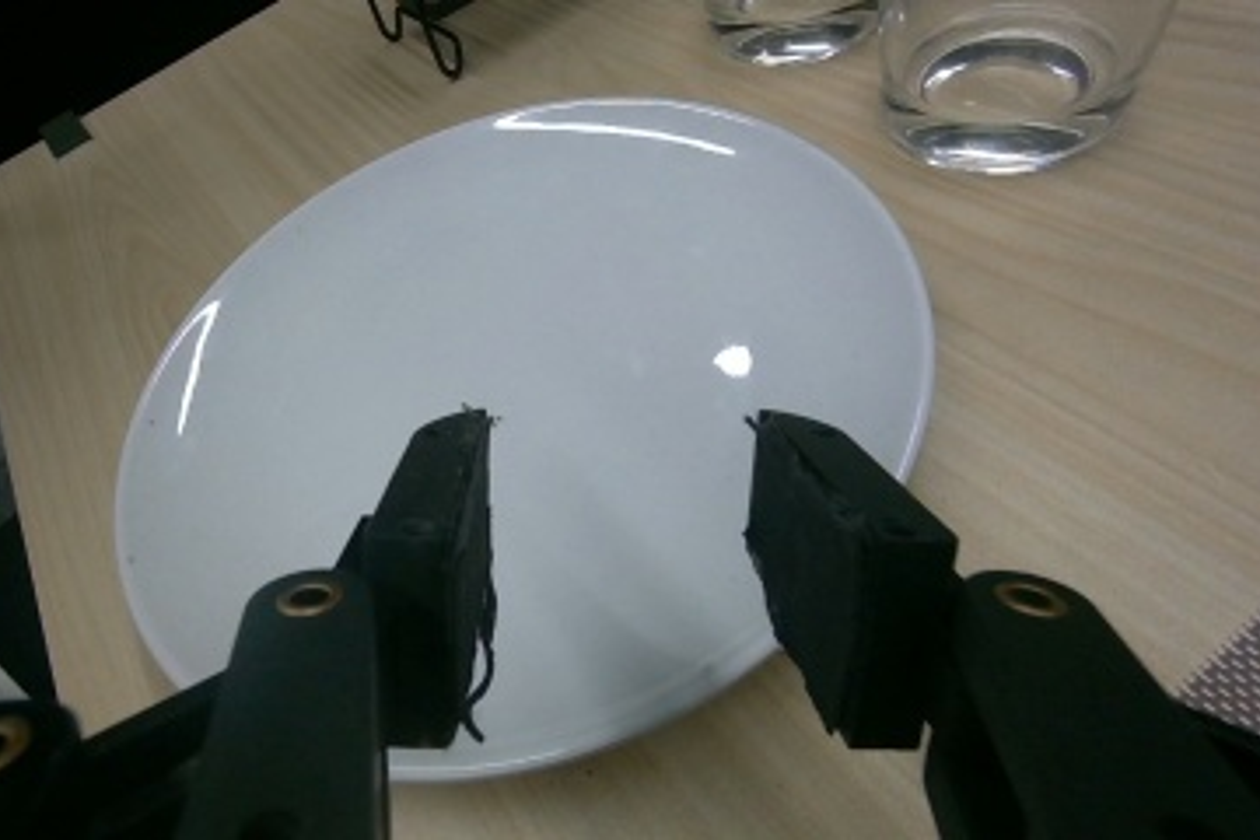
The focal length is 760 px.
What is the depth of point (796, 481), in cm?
8.5
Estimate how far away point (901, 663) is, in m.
0.071
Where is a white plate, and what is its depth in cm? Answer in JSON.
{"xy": [610, 271], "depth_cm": 21.8}
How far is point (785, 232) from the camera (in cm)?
19.6
